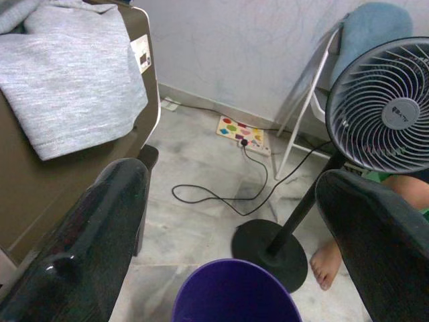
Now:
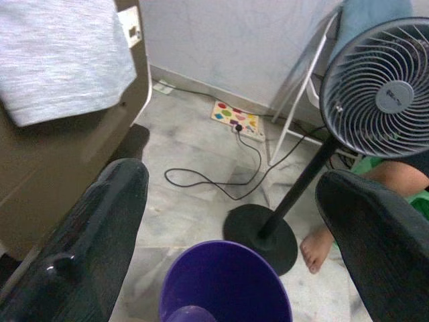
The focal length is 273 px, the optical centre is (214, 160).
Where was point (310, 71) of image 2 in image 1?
[314, 85]
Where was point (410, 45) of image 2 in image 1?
[413, 63]
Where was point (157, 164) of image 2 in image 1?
[165, 180]
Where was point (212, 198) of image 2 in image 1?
[220, 214]
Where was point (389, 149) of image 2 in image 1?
[397, 165]
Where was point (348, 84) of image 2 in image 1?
[353, 101]
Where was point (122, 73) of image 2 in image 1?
[135, 100]
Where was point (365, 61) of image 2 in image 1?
[370, 79]
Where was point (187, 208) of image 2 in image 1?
[195, 224]
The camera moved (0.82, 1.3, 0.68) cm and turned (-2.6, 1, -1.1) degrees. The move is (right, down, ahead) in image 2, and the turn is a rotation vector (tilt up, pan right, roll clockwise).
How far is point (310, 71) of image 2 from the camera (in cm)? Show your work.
Match in image 1: (314, 85)
Lens distortion: small
Without the rotation = (314, 85) rotated by (2.6, -1, 1.1) degrees = (311, 74)
Disparity in y = 74 - 71 = 3 px, too small to triangulate
Depth ~ 124.7 cm
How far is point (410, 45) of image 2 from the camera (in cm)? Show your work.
Match in image 1: (413, 63)
Lens distortion: small
Without the rotation = (413, 63) rotated by (2.6, -1, 1.1) degrees = (411, 54)
Disparity in y = 54 - 45 = 9 px, too small to triangulate
Depth ~ 47.0 cm
